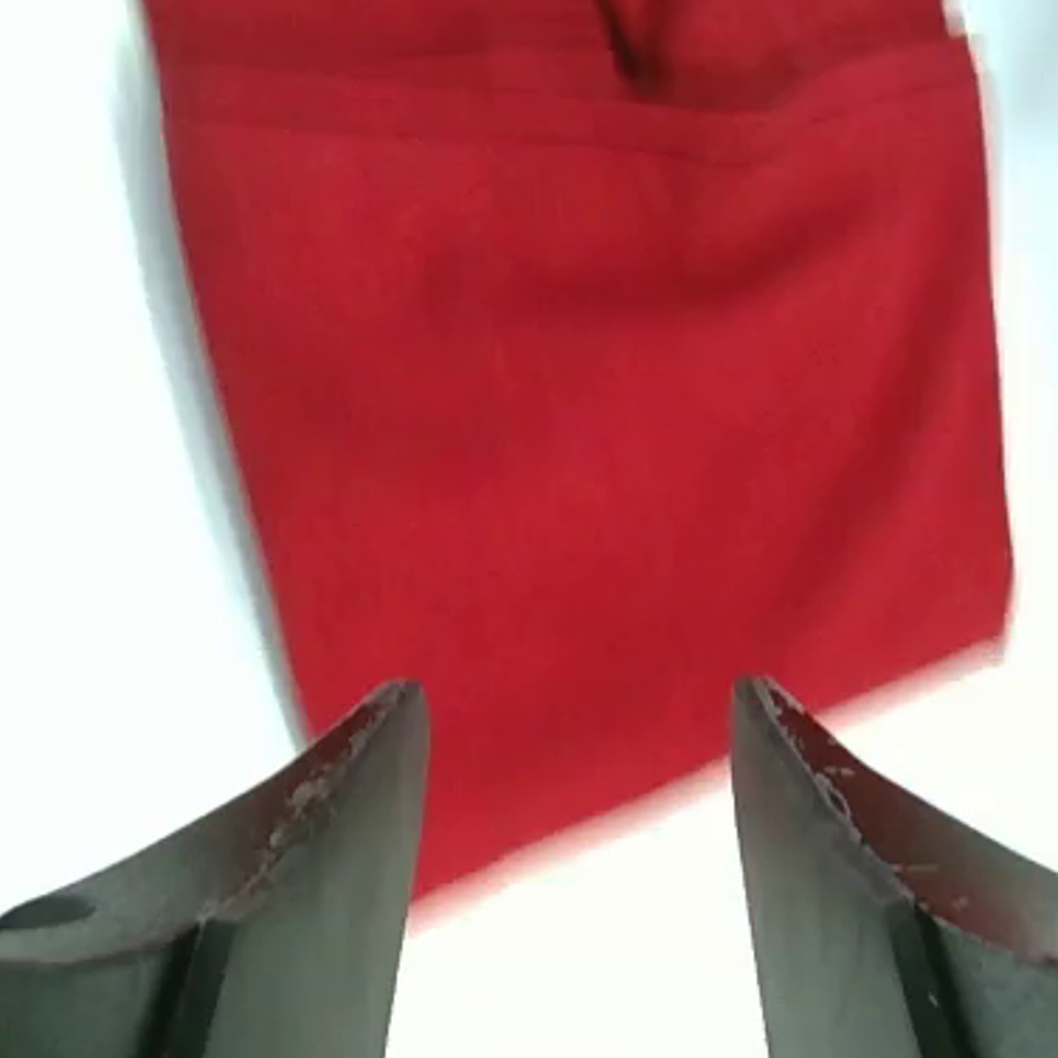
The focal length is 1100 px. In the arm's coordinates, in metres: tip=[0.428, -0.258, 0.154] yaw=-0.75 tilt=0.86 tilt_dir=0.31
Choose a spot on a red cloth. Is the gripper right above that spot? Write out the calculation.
Red cloth: pixel (586, 218)
Where the gripper would land: (301, 574)
Error right in the image: about 0.077 m
Error up in the image: about 0.089 m
Image right, in the arm's axes = (cos(yaw), sin(yaw)) = (cos(-0.75), sin(-0.75)) = (0.732, -0.682)
Image up, in the arm's axes = (-sin(yaw), cos(yaw)) = (0.682, 0.732)
Move = error right * image right + error up * image up = 0.077 * (0.732, -0.682) + 0.089 * (0.682, 0.732) = (0.117, 0.013) m
Goal = tip + move = (0.428, -0.258) + (0.117, 0.013) = (0.545, -0.245) m
Distance to move = sqrt(0.117^2 + 0.013^2) = 0.118 m
Lined up (within 0.02 m)? 0.118 >= 0.02, so no
